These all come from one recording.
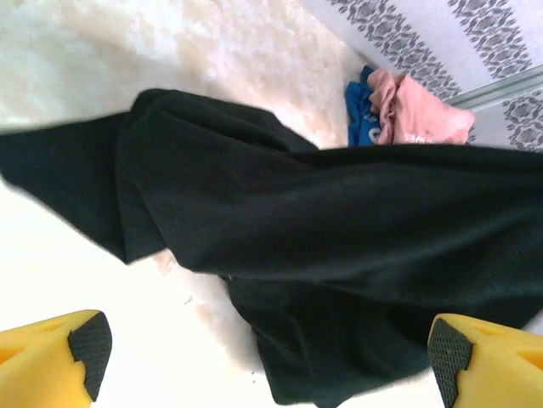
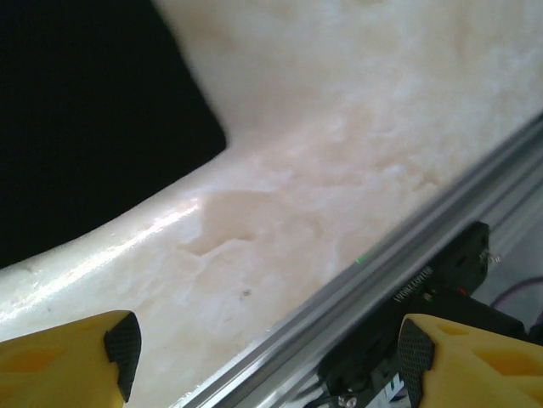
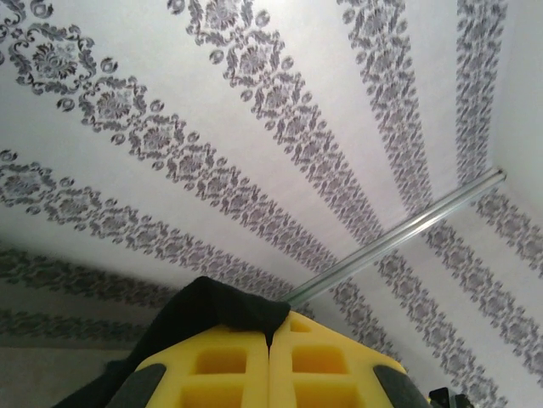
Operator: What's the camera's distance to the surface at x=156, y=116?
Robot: About 13.8 in from the camera.
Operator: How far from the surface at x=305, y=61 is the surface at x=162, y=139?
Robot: ~7.2 in
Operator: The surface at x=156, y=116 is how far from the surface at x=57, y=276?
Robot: About 12.0 in apart.
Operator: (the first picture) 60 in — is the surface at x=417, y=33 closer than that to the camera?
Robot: Yes
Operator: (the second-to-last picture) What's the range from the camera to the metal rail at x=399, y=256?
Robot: 10.2 in, roughly.
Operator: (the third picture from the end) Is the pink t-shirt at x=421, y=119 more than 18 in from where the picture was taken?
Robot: Yes
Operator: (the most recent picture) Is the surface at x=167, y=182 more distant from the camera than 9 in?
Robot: Yes
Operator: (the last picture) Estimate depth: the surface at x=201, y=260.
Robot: The camera is 23.9 in from the surface at x=201, y=260.
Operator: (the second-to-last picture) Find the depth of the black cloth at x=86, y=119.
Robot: About 4.2 in from the camera.
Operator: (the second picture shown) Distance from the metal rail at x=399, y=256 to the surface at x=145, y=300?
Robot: 7.6 in or so.
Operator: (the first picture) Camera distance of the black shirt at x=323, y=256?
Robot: The black shirt at x=323, y=256 sits about 7.6 in away.
